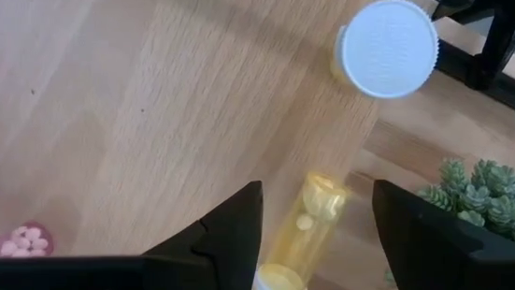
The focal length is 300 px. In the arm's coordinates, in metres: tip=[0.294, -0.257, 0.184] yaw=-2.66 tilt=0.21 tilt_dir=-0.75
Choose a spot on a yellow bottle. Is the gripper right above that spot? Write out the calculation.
Yellow bottle: pixel (310, 229)
Where the gripper would land: (321, 162)
Offset right in the picture ≈ -0.005 m
Offset up in the picture ≈ -0.032 m
Picture right, in the arm's axes = (cos(yaw), sin(yaw)) = (cos(-2.66), sin(-2.66)) = (-0.886, -0.463)
Picture up, in the arm's axes = (-sin(yaw), cos(yaw)) = (0.463, -0.886)
Move = offset right * picture right + offset up * picture up = -0.005 * (-0.886, -0.463) + (-0.032) * (0.463, -0.886) = (-0.010, 0.031) m
New position = tip + move = (0.294, -0.257) + (-0.010, 0.031) = (0.284, -0.226) m
Distance to move = sqrt((-0.010)^2 + 0.031^2) = 0.033 m
Lined up (within 0.02 m)? 0.033 >= 0.02, so no
